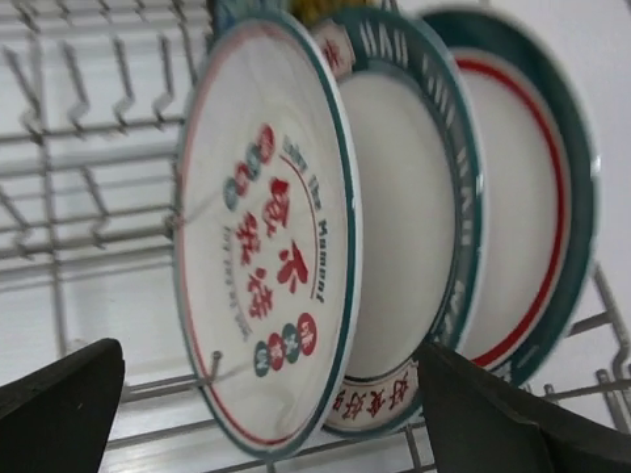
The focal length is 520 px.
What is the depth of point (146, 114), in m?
0.385
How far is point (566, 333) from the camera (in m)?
0.191
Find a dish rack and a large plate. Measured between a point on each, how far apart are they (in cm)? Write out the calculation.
Dish rack: pixel (21, 100), depth: about 37.4 cm
Large plate: pixel (269, 205), depth: about 24.4 cm
Gap in the image plane: about 21.1 cm
Depth gap = 37.4 - 24.4 = 13.0 cm
Total distance = sqrt(gap in the image plane^2 + depth gap^2) = sqrt(21.1^2 + 13.0^2) = 24.8 cm
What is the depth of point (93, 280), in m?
0.349
